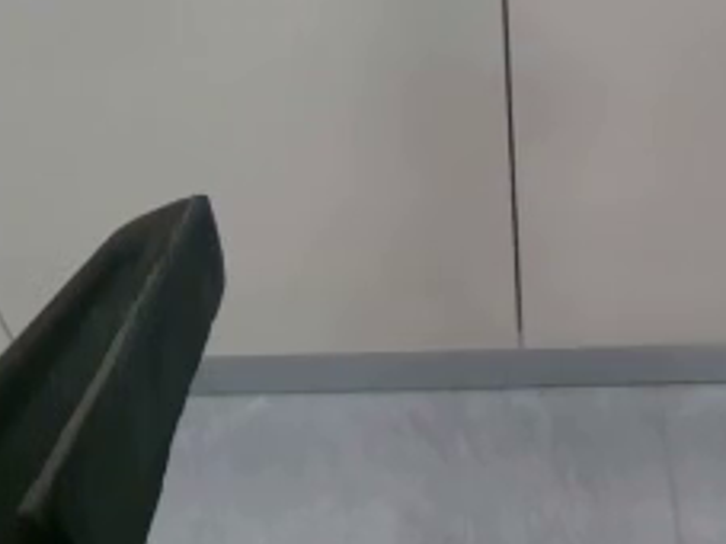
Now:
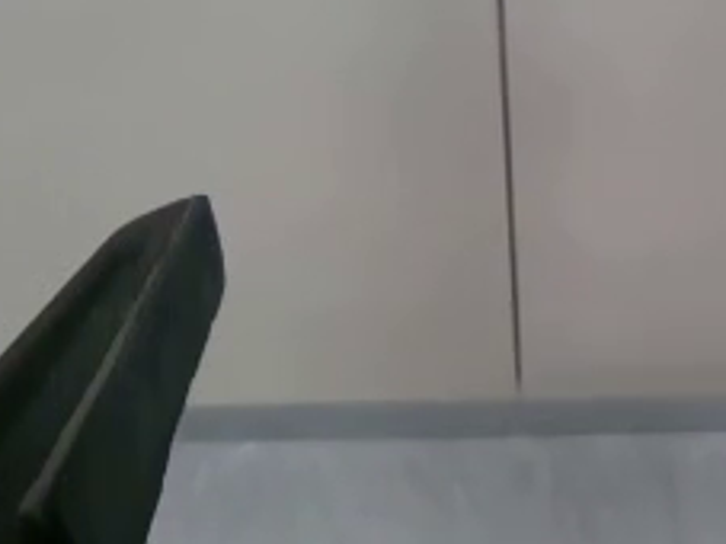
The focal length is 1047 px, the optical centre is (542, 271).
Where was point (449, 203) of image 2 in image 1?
[453, 156]
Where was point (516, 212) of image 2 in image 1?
[517, 165]
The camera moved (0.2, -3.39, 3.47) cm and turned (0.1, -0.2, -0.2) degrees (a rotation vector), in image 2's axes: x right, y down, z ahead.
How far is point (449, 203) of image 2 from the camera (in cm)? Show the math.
Match in image 1: (453, 156)
Lens distortion: small
Without the rotation = (453, 156) rotated by (-0.1, 0.2, 0.2) degrees = (457, 158)
Shift in y = 158 - 203 = -45 px
Pixels from centre = 158 - 271 = -113 px
Depth = (focal length * move down - pixels from centre * move ahead) / shift = (1047 * (-3.39) - (-113) * 3.47) / (-45) = (-3549.33 - (-392.11)) / (-45) = -3157.22 / (-45) = 70.2 cm
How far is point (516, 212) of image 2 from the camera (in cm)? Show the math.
Match in image 1: (517, 165)
Lens distortion: small
Without the rotation = (517, 165) rotated by (-0.1, 0.2, 0.2) degrees = (521, 167)
Shift in y = 167 - 212 = -45 px
Pixels from centre = 167 - 271 = -104 px
Depth = (focal length * move down - pixels from centre * move ahead) / shift = (1047 * (-3.39) - (-104) * 3.47) / (-45) = (-3549.33 - (-360.88)) / (-45) = -3188.45 / (-45) = 70.9 cm
